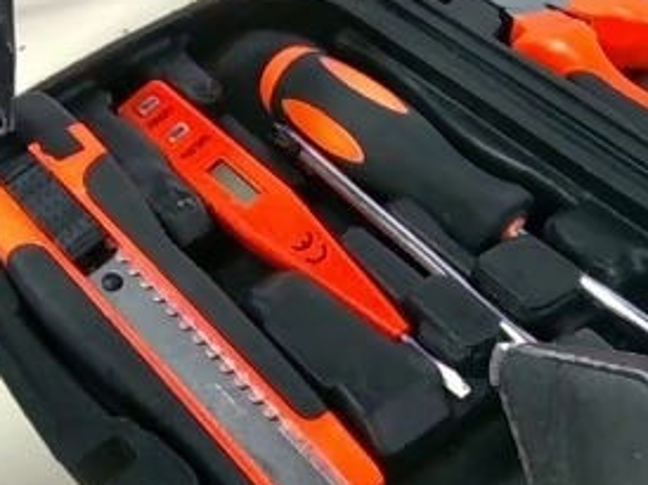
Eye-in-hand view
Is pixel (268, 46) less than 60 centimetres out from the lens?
yes
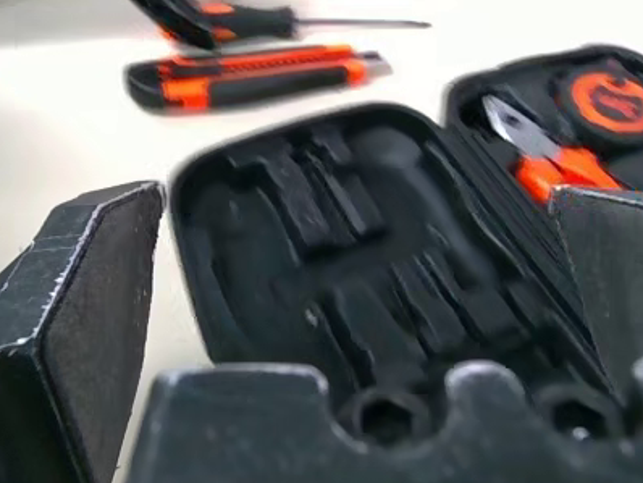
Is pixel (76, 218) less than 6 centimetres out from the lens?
no
